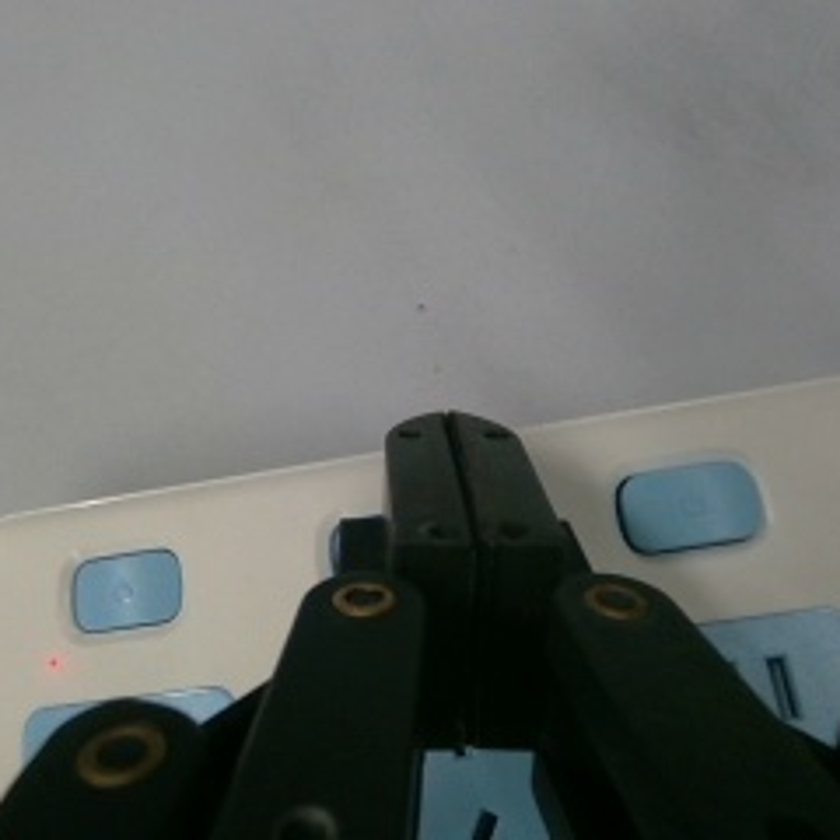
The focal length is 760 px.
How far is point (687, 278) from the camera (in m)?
0.143
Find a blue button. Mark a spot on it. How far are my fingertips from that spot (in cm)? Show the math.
Where the fingertips would meet: at (426, 464), depth ≈ 11.2 cm
Blue button: at (691, 505), depth ≈ 10.5 cm
Forward = object depth − fingertip depth = 10.5 − 11.2 = -0.7 cm
Right of the fingertips ≈ 3.6 cm
Down from the fingertips ≈ 0.5 cm
Total distance = √(forward² + right² + down²) = √((-0.7)² + 3.6² + 0.5²) = 3.7 cm
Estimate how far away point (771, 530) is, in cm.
10.3
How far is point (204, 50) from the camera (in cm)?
18.0
